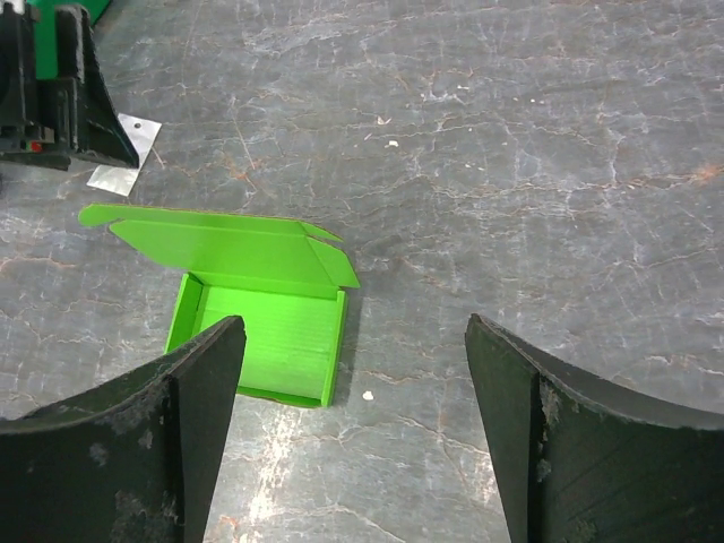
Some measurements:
Of the pair the spot at pixel x=61, y=255 and the spot at pixel x=405, y=313, the one farther out is the spot at pixel x=61, y=255.
Of the spot at pixel x=345, y=463 and the spot at pixel x=136, y=277, the one farther from the camera is the spot at pixel x=136, y=277.
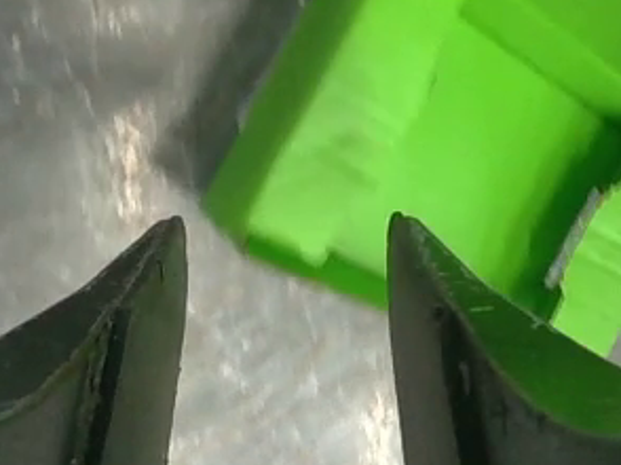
Of the pair the spot at pixel x=197, y=178 and the spot at pixel x=159, y=309, the one farther out is the spot at pixel x=197, y=178.
Of the spot at pixel x=235, y=39 and the spot at pixel x=136, y=256, the one farther from the camera is the spot at pixel x=235, y=39.
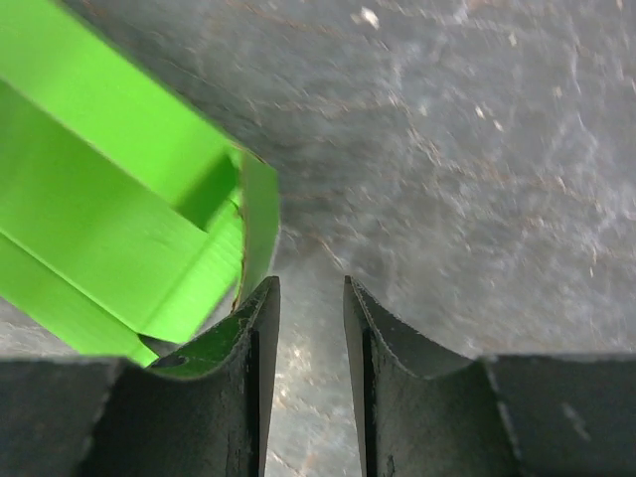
Of the pair the spot at pixel x=155, y=239 and the spot at pixel x=53, y=111, the one farther out is the spot at pixel x=155, y=239.
Of the spot at pixel x=306, y=115 and the spot at pixel x=188, y=196, the one farther from the camera is the spot at pixel x=306, y=115.
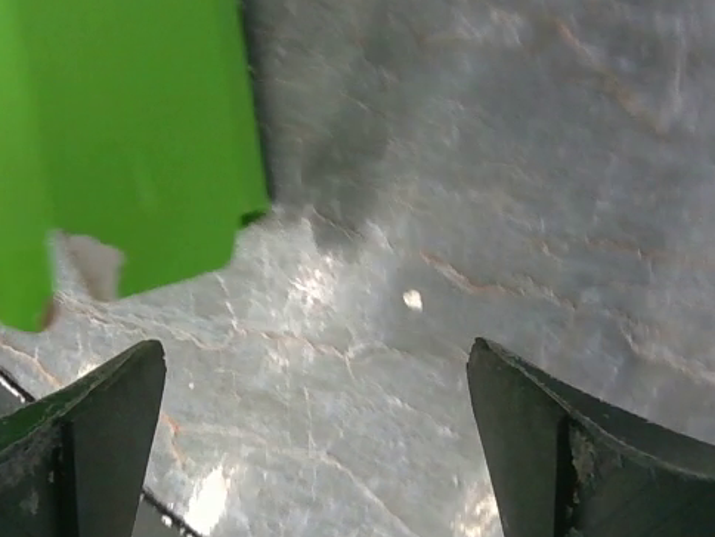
Of the pair the spot at pixel x=305, y=385 and the spot at pixel x=86, y=358, the one farther out is the spot at pixel x=86, y=358.
Of the spot at pixel x=113, y=505 and the spot at pixel x=677, y=136, the one farther from the camera is the spot at pixel x=677, y=136.
